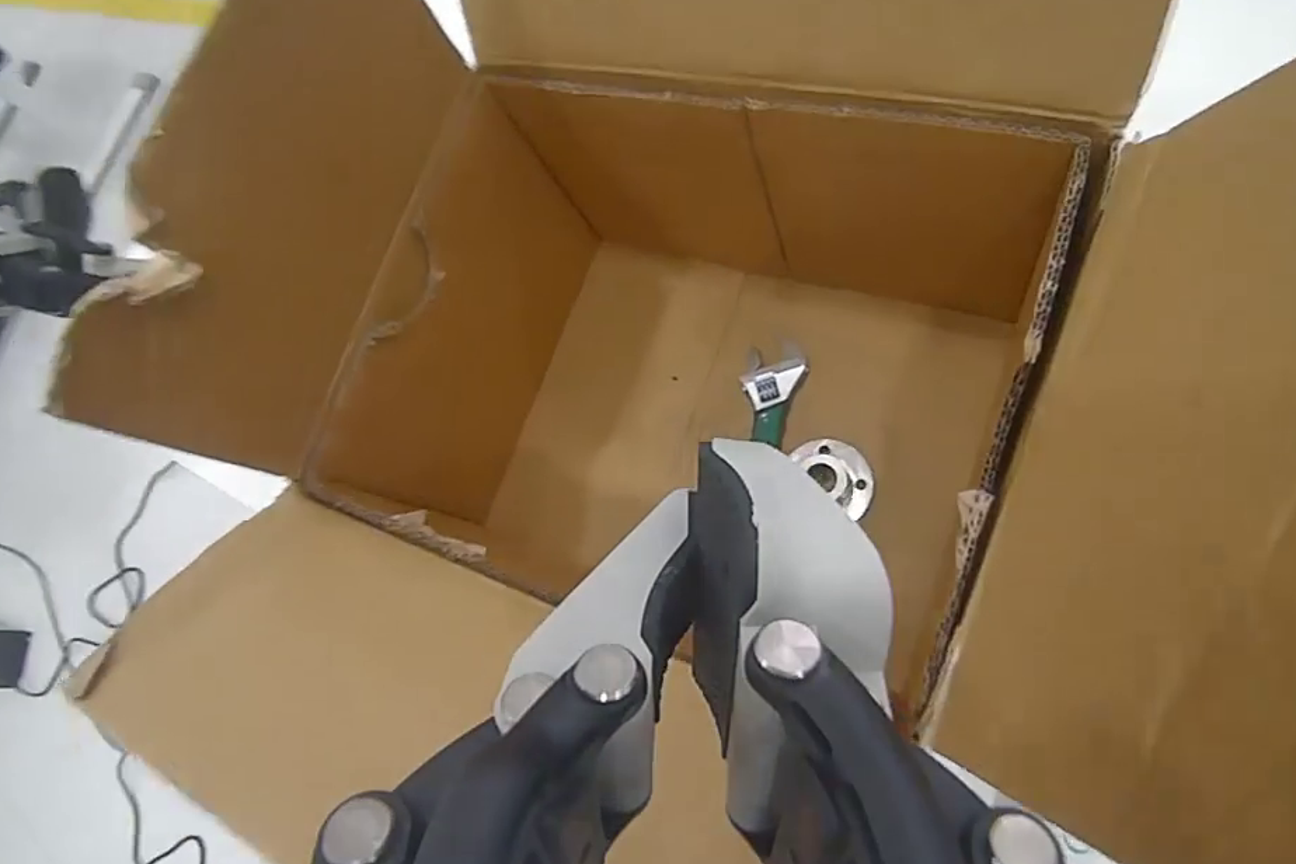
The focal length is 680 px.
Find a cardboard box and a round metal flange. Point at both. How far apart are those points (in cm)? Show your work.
Cardboard box: at (815, 59), depth ≈ 25.8 cm
Round metal flange: at (846, 476), depth ≈ 38.6 cm
Gap across the image ≈ 16.4 cm
Depth gap = 38.6 - 25.8 = 12.8 cm
Total distance = sqrt(gap across the image^2 + depth gap^2) = sqrt(16.4^2 + 12.8^2) = 20.8 cm
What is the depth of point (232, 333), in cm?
26.1
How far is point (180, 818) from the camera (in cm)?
124.5
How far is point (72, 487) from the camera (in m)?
1.46
